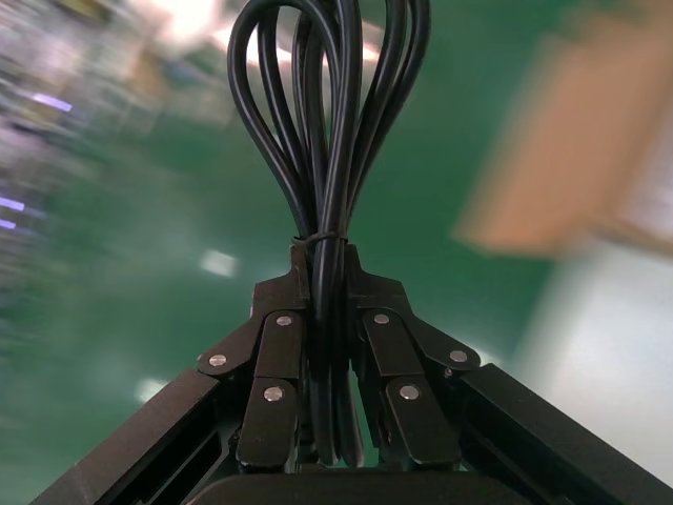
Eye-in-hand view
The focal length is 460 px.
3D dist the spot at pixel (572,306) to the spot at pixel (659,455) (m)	0.156
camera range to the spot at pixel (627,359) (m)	0.460
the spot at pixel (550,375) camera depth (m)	0.507
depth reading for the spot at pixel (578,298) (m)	0.518
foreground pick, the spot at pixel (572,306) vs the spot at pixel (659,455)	spot at pixel (659,455)
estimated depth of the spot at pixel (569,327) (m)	0.513
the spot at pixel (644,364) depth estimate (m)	0.450
